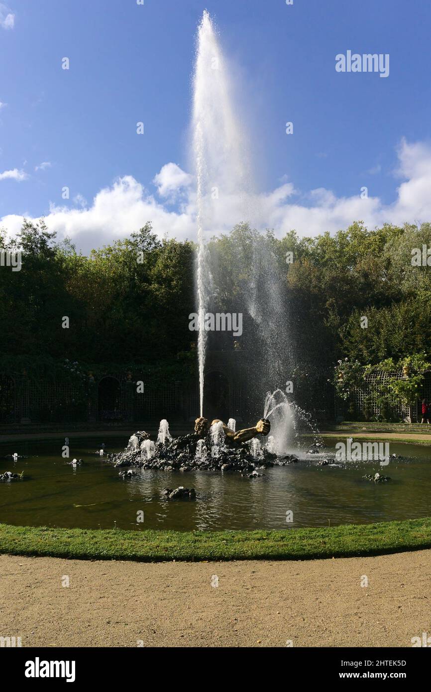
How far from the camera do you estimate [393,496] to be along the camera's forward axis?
33.5 feet

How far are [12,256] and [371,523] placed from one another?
1145 inches

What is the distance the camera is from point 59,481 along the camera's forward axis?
12219 millimetres

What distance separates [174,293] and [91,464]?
2229 centimetres

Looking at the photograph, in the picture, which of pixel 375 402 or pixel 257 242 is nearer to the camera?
pixel 375 402

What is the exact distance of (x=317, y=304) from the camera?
3816cm

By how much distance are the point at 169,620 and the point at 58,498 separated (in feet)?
21.8

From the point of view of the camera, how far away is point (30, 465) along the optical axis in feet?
49.0

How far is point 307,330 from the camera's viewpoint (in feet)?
118

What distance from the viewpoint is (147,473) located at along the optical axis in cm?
1370

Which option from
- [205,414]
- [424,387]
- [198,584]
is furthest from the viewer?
[205,414]

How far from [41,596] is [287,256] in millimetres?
37168

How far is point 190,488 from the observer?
36.1 ft

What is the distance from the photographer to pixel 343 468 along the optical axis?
13.9m

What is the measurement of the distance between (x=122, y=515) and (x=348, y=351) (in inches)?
1037

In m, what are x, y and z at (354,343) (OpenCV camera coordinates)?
(8.83, -0.17, 32.94)

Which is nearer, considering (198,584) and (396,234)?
(198,584)

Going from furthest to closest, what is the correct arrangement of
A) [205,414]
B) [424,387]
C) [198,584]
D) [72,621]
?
[205,414] > [424,387] > [198,584] > [72,621]

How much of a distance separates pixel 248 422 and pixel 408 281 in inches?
699

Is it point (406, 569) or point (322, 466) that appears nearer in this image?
point (406, 569)

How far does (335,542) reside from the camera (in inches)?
264

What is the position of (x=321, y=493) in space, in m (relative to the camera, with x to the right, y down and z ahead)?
(2.15, 3.00, 10.53)

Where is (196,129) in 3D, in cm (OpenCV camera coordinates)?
(-77, -889, 2131)
